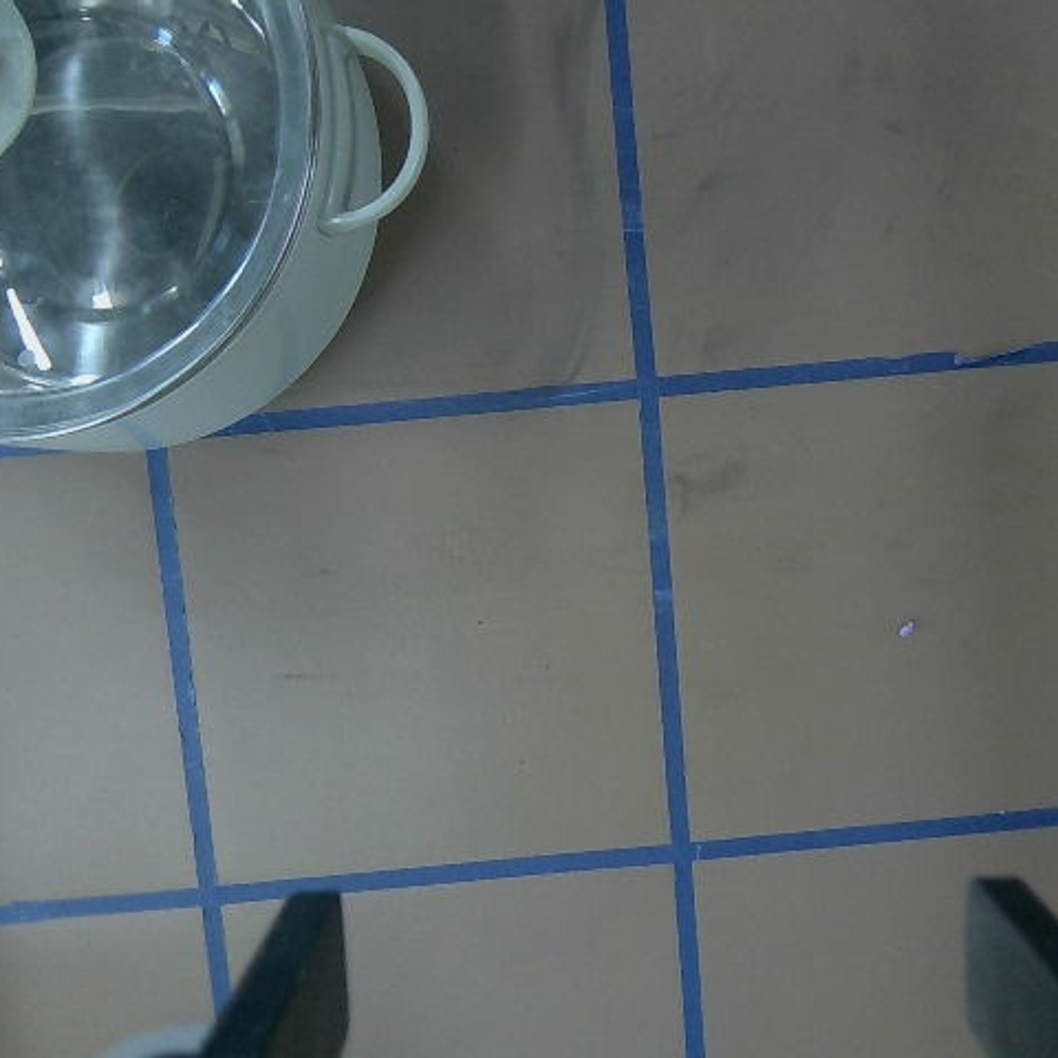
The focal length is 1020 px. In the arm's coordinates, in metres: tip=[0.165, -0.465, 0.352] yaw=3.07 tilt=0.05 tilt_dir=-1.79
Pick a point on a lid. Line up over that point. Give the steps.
Lid: pixel (45, 287)
Where the gripper would land: (593, 614)
Gap right in the picture ≈ -0.236 m
Gap up in the picture ≈ 0.155 m
Picture right, in the arm's axes = (cos(yaw), sin(yaw)) = (cos(3.07), sin(3.07)) = (-0.997, 0.072)
Picture up, in the arm's axes = (-sin(yaw), cos(yaw)) = (-0.072, -0.997)
Move = gap right · picture right + gap up · picture up = -0.236 · (-0.997, 0.072) + 0.155 · (-0.072, -0.997) = (0.224, -0.172) m
Goal = tip + move = (0.165, -0.465) + (0.224, -0.172) = (0.389, -0.637) m
Length of the move = √(0.224² + (-0.172)²) = 0.282 m
Already lined up (within 0.02 m)? 0.282 ≥ 0.02, so no
